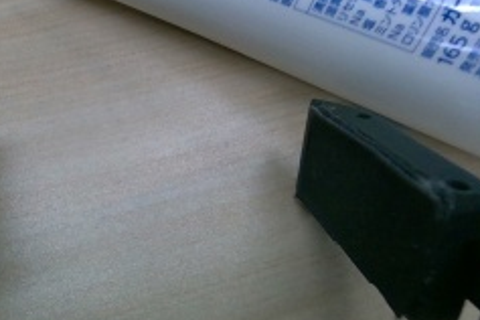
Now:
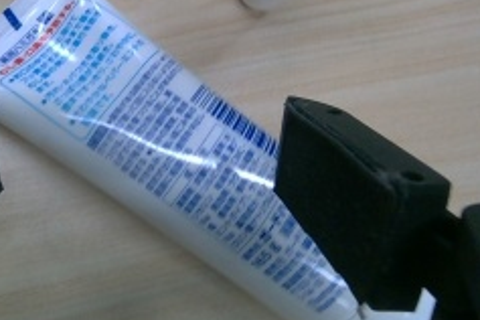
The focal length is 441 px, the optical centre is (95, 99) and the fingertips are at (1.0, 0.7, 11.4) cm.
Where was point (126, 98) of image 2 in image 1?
out of view
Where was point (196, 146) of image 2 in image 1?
out of view
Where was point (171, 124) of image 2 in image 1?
out of view
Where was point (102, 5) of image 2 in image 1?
out of view
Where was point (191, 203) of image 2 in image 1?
[334, 0]
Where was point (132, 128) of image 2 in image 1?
out of view
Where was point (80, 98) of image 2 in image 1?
out of view
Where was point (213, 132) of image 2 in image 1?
out of view
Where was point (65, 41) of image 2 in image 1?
out of view
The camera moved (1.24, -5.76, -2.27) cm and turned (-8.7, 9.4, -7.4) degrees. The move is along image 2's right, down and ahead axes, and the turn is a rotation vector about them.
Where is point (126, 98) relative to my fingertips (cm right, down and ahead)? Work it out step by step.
Match in image 1: out of view, so can't triangulate
Depth by eye ≈ 13.0 cm
Right of the camera = (x − centre x) × depth / focal length = (126 − 95) × 13.0 / 441 = 0.9 cm
Down from the camera = (y − centre y) × depth / focal length = (98 − 99) × 13.0 / 441 = 0.0 cm
From the fingertips = (right, down, depth) − fingertips = (0.9, 0.0, 13.0) − (1.0, 0.7, 11.4) = (-0.1, -0.7, 1.6) cm
Between the fingers? no
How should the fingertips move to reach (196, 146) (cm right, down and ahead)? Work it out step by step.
Match in image 1: out of view, so can't triangulate
Depth by eye ≈ 12.6 cm
Right of the camera = (x − centre x) × depth / focal length = (196 − 95) × 12.6 / 441 = 2.9 cm
Down from the camera = (y − centre y) × depth / focal length = (146 − 99) × 12.6 / 441 = 1.3 cm
From the fingertips = (right, down, depth) − fingertips = (2.9, 1.3, 12.6) − (1.0, 0.7, 11.4) = (1.9, 0.6, 1.2) cm
Between the fingers? maybe
